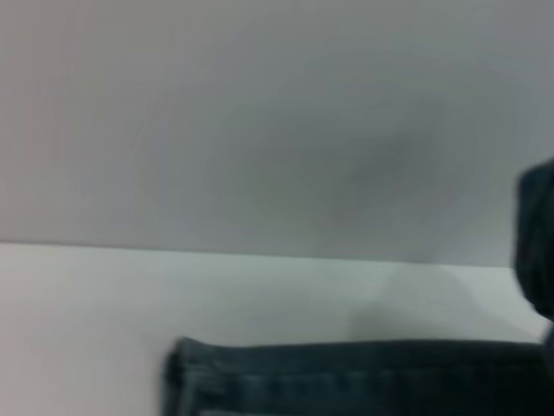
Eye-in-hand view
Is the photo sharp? No, the photo looks blurry.
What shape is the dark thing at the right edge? Rounded, cut off by the frame
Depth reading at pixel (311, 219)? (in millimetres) about 351 mm
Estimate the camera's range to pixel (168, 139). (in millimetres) about 296 mm
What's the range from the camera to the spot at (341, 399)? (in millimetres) about 280 mm
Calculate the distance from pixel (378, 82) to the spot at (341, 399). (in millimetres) about 149 mm
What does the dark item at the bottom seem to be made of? It seems to be made of dark fabric, possibly denim.
